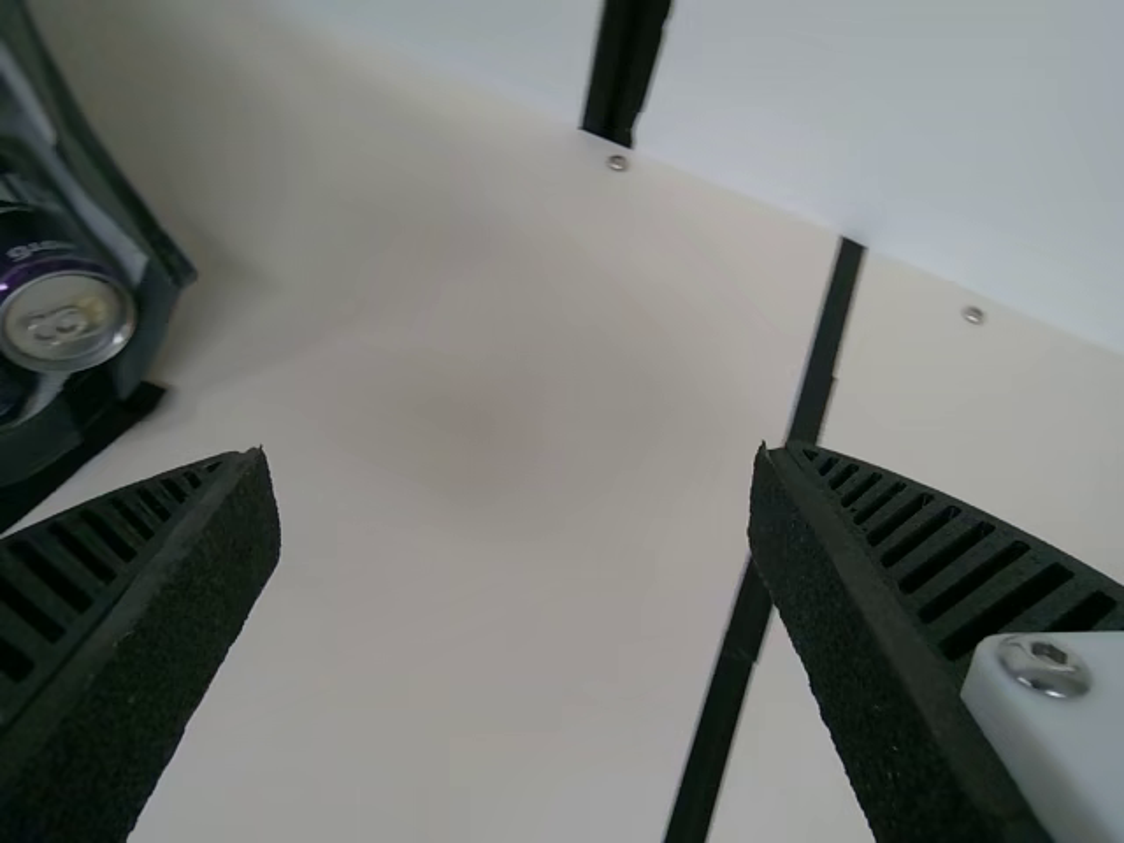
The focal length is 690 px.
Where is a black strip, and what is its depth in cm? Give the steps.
Position in the image: (629, 36)
Edge pixels: (594, 59), (651, 74)
Apparent span = sqrt((651 - 594)^2 + (74 - 59)^2) = 59 px
Real span ≈ 3.8 cm
Depth = focal length * real span / apparent span = 690 * 3.8 / 59 = 44.4 cm
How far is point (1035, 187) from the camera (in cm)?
39.1
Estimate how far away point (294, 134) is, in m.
0.439
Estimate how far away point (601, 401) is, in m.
0.383
